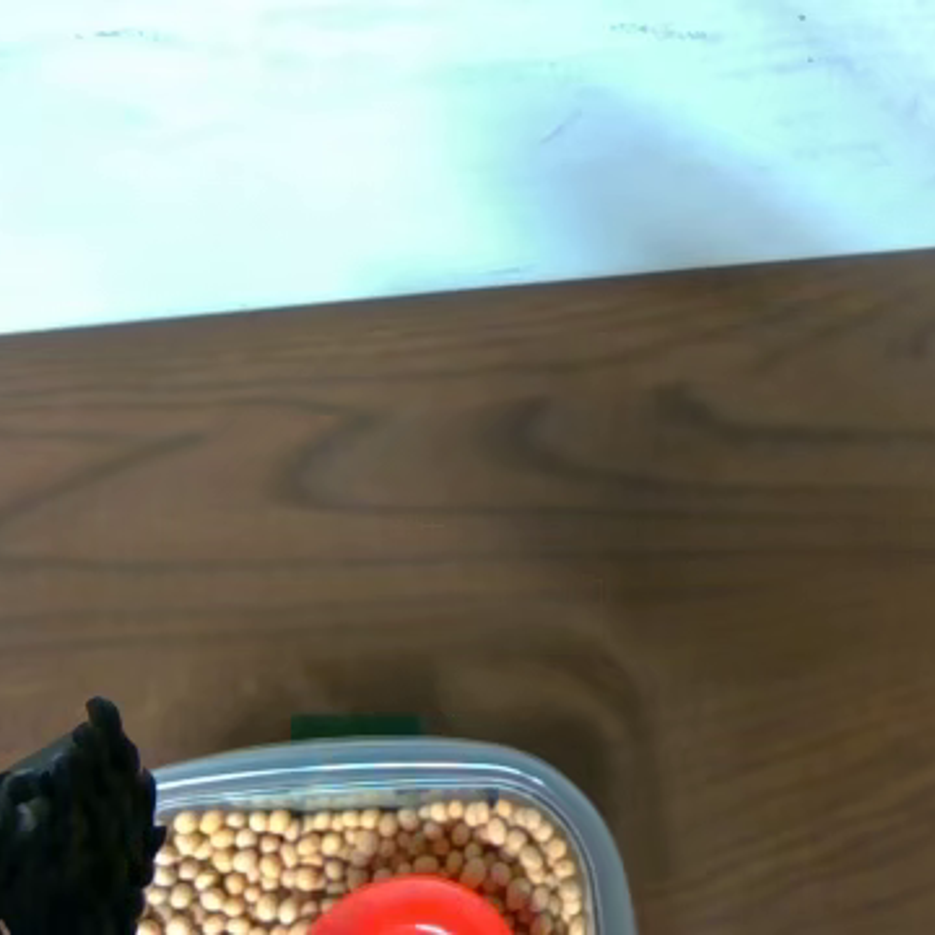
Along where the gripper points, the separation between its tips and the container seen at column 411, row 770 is 106 mm.
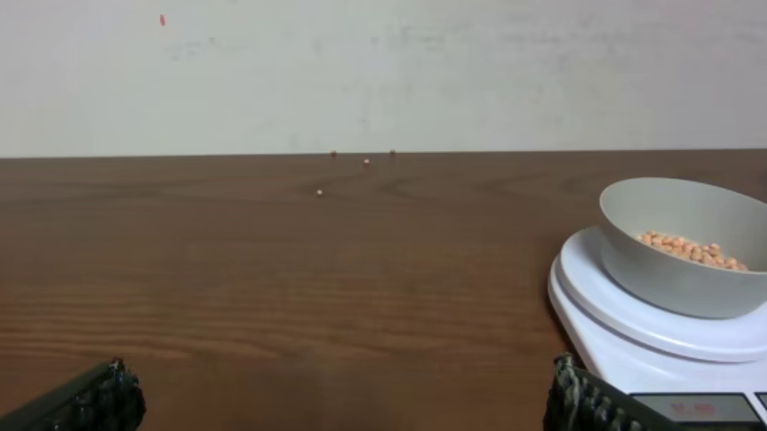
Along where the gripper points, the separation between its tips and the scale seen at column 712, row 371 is 136 mm.
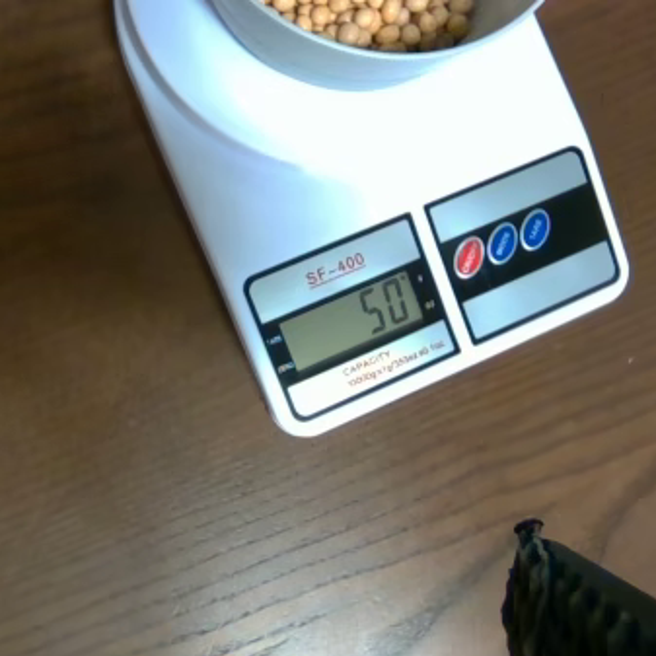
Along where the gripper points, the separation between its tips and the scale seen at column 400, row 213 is 157 mm.
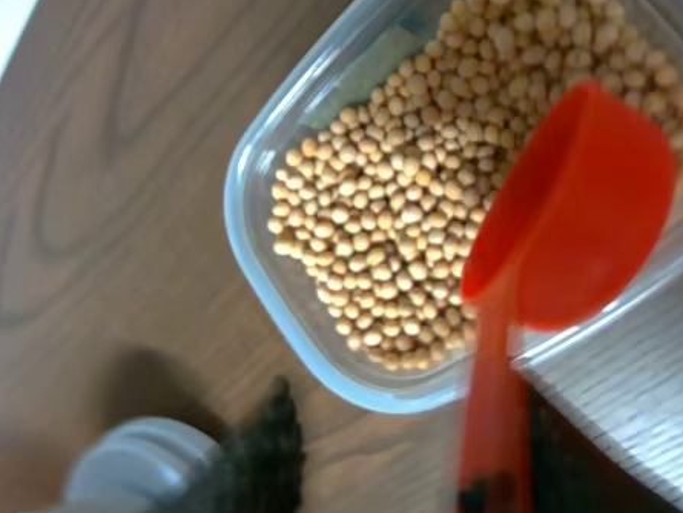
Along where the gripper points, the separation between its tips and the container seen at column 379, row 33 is 99 mm.
